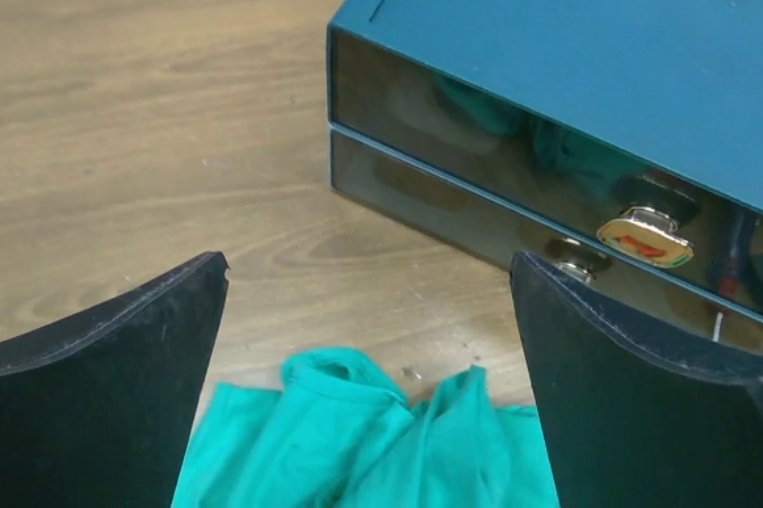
Depth to the drawer knobs, please. [cm] Number only. 23.2
open gripper how much for one of the drawer knobs (cm)? Number only. 3.6
